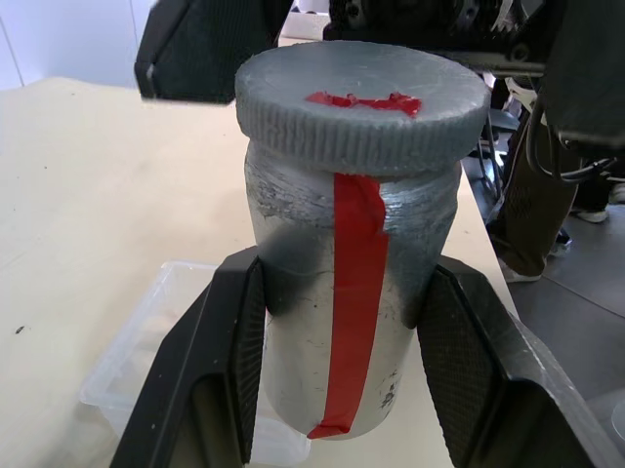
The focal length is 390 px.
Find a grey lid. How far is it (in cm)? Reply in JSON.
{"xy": [361, 138], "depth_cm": 5.8}
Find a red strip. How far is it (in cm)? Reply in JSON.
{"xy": [361, 241], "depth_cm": 6.7}
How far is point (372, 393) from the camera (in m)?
0.095
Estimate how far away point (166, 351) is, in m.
0.065
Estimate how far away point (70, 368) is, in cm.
22.0
